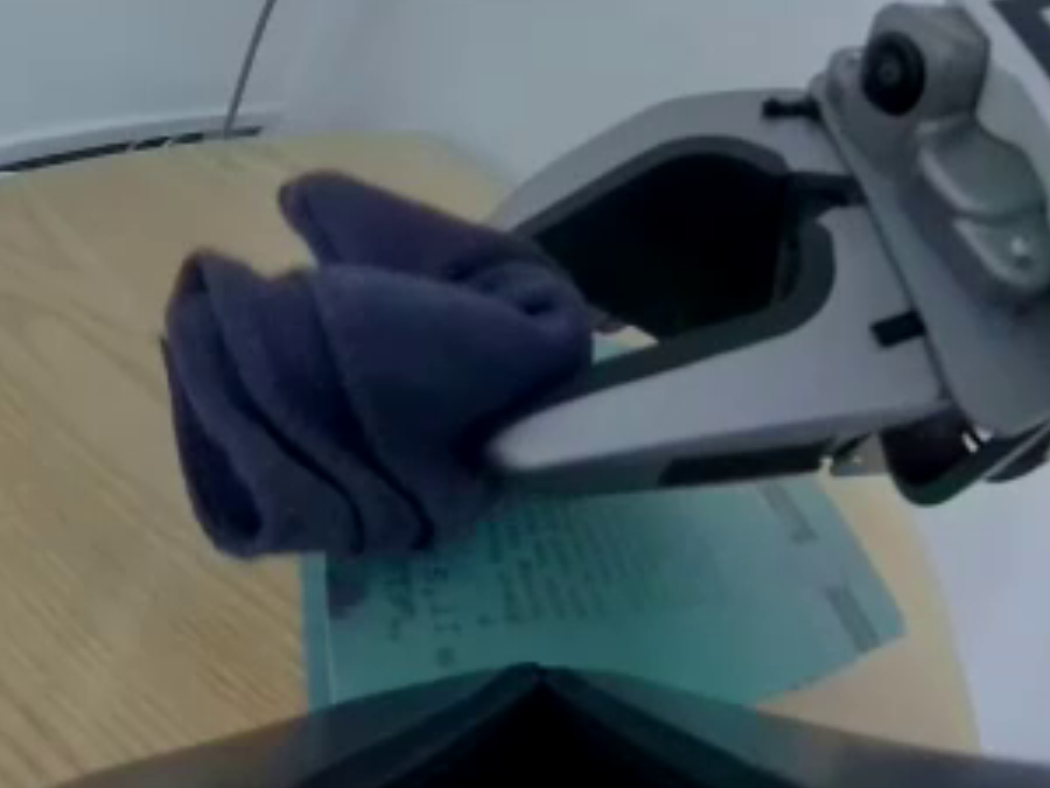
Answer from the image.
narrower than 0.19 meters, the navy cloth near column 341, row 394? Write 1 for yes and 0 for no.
1

